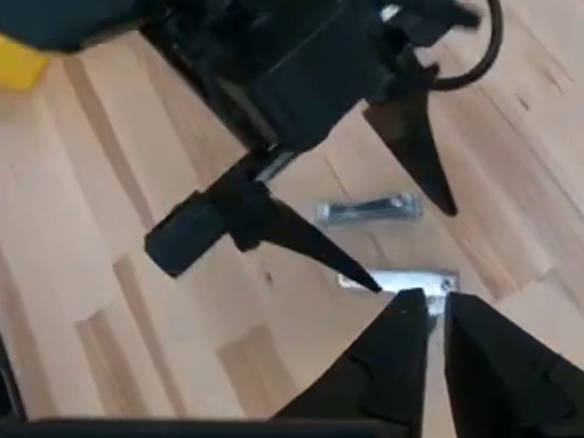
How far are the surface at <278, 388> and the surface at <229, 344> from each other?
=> 46 millimetres
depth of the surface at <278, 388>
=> 364 millimetres
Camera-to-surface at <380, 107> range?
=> 272 millimetres
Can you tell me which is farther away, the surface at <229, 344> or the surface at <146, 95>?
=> The surface at <146, 95>
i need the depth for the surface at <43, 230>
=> 460 millimetres
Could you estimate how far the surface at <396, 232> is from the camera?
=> 366 millimetres
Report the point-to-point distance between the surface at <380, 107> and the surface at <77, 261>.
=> 279 millimetres
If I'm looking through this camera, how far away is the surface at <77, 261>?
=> 442 millimetres
